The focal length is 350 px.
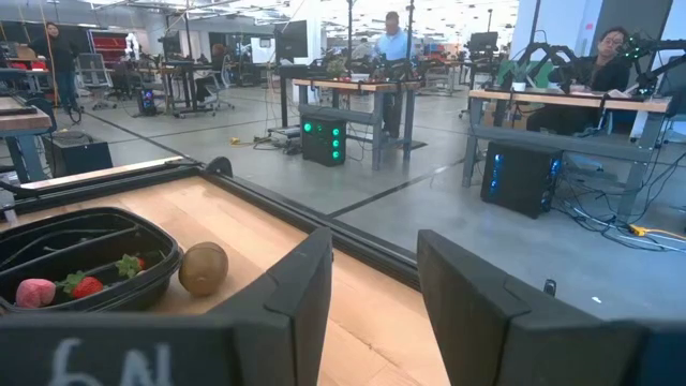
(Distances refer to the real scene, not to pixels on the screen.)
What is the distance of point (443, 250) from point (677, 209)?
3622mm

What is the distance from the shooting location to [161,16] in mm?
4725

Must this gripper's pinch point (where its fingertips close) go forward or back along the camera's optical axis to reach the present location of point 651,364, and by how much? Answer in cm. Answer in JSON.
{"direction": "back", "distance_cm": 7.4}

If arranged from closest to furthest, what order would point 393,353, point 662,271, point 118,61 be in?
1. point 393,353
2. point 662,271
3. point 118,61

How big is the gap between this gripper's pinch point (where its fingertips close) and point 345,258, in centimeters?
36.8

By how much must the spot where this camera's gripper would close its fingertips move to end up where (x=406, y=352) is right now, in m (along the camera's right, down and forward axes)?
(0.049, 0.128, 0.206)

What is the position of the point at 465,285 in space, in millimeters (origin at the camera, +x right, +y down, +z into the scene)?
(26, 19, 71)

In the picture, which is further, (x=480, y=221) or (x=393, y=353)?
(x=480, y=221)

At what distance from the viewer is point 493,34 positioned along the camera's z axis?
14.150 feet

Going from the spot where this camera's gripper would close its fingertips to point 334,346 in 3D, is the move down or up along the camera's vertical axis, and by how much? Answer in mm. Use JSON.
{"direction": "down", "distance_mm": 124}

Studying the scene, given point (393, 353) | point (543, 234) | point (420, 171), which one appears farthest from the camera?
point (420, 171)

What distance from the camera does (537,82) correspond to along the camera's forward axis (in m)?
2.24

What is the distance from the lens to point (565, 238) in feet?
7.35

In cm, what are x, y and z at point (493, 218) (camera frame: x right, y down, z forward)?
(110.1, 19.0, 249.7)

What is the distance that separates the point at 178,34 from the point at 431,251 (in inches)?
223.36

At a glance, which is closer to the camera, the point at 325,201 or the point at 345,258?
the point at 345,258

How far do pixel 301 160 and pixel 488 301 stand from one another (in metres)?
3.64

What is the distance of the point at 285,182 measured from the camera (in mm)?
3025

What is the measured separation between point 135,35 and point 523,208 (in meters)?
5.23

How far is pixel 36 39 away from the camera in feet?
13.54

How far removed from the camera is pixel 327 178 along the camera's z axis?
3.15 metres

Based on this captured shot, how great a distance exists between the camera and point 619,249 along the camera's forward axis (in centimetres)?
212.2

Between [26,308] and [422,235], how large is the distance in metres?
0.42

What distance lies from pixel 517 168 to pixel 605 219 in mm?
730

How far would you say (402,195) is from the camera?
283.6cm

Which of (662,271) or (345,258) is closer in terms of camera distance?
(345,258)

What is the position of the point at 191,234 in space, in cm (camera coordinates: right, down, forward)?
(-22.7, 6.4, 52.3)
